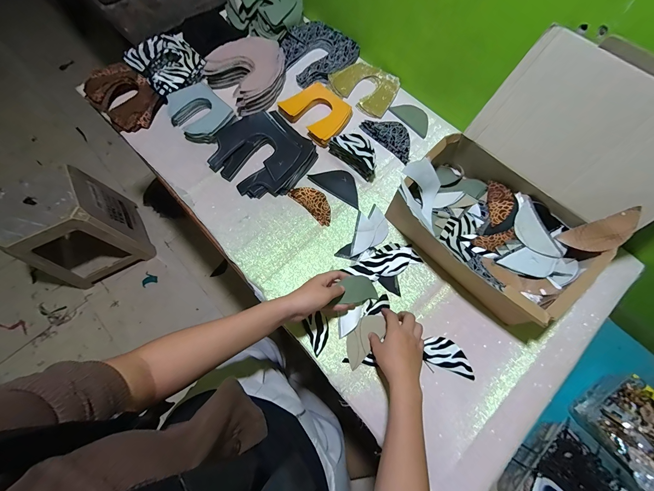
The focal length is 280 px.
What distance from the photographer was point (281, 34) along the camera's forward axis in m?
0.722

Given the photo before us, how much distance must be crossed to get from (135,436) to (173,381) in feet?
0.414

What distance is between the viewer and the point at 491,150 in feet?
1.725

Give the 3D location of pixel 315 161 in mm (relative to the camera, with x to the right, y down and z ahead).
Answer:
(-26, -191, 638)

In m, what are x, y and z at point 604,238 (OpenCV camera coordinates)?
(0.462, -0.011, 0.465)

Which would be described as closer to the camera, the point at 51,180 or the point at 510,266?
the point at 510,266

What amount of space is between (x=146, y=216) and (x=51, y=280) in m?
0.481

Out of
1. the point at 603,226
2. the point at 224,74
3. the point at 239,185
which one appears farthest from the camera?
the point at 224,74

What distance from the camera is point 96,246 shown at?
1277mm

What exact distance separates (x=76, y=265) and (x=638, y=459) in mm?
1899

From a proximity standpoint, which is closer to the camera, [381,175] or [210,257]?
[381,175]

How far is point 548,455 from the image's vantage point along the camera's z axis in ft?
1.666

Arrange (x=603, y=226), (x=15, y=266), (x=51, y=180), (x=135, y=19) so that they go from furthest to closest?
1. (x=15, y=266)
2. (x=51, y=180)
3. (x=135, y=19)
4. (x=603, y=226)

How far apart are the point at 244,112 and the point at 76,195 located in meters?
0.797

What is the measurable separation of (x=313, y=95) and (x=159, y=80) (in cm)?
35.8

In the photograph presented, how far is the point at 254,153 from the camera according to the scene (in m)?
0.634

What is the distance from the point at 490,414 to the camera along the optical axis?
1.506 feet

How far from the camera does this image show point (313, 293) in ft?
1.433

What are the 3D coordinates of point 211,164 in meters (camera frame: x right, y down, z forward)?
(-0.256, -0.180, 0.622)

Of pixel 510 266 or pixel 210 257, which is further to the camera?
pixel 210 257

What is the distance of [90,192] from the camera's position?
103.7cm

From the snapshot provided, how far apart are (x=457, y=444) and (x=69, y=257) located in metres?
1.607

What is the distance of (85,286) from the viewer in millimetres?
1202
